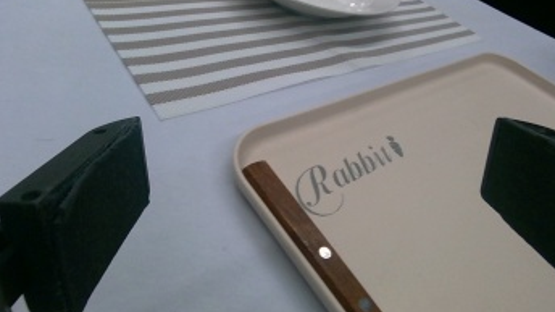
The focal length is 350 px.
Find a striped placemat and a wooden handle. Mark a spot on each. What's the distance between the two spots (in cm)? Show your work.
Striped placemat: pixel (212, 47), depth ≈ 29.8 cm
Wooden handle: pixel (357, 303), depth ≈ 15.1 cm
Difference across the image ≈ 16.9 cm
Depth difference = 29.8 − 15.1 = 14.7 cm
Straight-line distance = √(difference across the image² + depth difference²) = √(16.9² + 14.7²) = 22.4 cm
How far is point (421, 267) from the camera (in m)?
0.19
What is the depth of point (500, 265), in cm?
19.9
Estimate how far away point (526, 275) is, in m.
0.20
